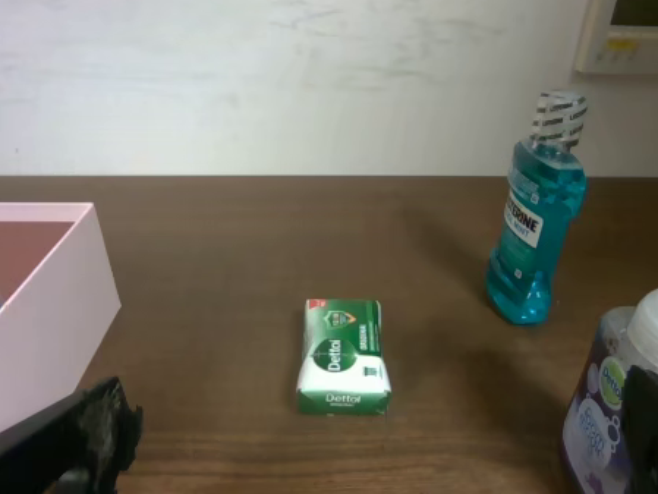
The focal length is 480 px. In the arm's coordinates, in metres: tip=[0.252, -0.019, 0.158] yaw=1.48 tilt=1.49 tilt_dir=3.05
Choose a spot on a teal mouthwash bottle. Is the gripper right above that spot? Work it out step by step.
Teal mouthwash bottle: pixel (547, 176)
Going straight down, the gripper lands: below the picture
Gap right in the picture ≈ 0.133 m
Gap up in the picture ≈ 0.239 m
Picture right, in the arm's axes = (cos(yaw), sin(yaw)) = (cos(1.48), sin(1.48)) = (0.091, 0.996)
Picture up, in the arm's axes = (-sin(yaw), cos(yaw)) = (-0.996, 0.091)
Move = gap right × picture right + gap up × picture up = 0.133 × (0.091, 0.996) + 0.239 × (-0.996, 0.091) = (-0.226, 0.154) m
Goal = tip + move = (0.252, -0.019) + (-0.226, 0.154) = (0.026, 0.135) m
Length of the move = √((-0.226)² + 0.154²) = 0.273 m
Lined up (within 0.02 m)? 0.273 ≥ 0.02, so no
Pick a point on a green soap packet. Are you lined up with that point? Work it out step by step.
Green soap packet: pixel (342, 375)
Going straight down, the gripper lands: below the picture
Gap right in the picture ≈ -0.004 m
Gap up in the picture ≈ 0.143 m
Picture right, in the arm's axes = (cos(yaw), sin(yaw)) = (cos(1.48), sin(1.48)) = (0.091, 0.996)
Picture up, in the arm's axes = (-sin(yaw), cos(yaw)) = (-0.996, 0.091)
Move = gap right × picture right + gap up × picture up = -0.004 × (0.091, 0.996) + 0.143 × (-0.996, 0.091) = (-0.143, 0.009) m
Goal = tip + move = (0.252, -0.019) + (-0.143, 0.009) = (0.109, -0.010) m
Length of the move = √((-0.143)² + 0.009²) = 0.143 m
Lined up (within 0.02 m)? 0.143 ≥ 0.02, so no
